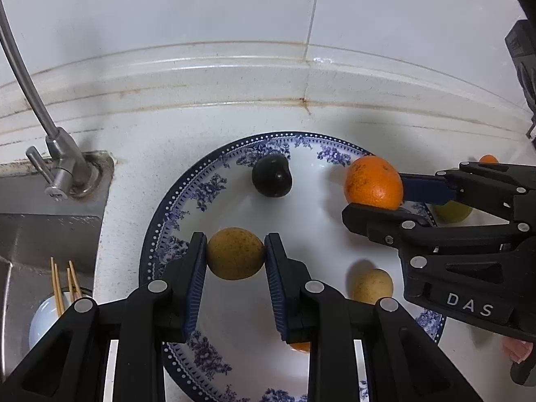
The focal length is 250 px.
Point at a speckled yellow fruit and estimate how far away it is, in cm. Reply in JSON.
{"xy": [234, 251], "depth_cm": 10.2}
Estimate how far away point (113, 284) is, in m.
0.14
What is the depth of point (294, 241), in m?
0.16
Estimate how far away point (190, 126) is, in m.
0.23
